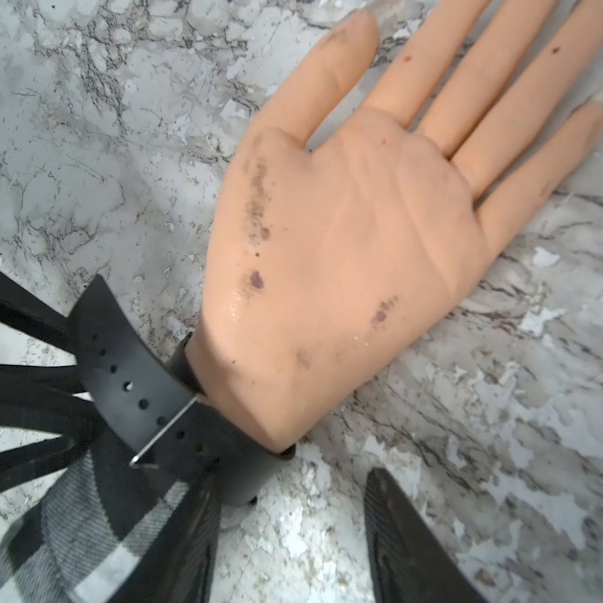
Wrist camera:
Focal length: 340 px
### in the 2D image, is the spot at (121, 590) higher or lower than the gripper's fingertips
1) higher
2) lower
2)

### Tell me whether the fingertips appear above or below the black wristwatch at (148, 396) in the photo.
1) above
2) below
2)

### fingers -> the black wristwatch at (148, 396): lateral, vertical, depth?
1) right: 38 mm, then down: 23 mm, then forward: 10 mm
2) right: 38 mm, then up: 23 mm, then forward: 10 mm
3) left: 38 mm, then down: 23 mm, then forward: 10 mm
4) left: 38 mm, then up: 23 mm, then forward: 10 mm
4)

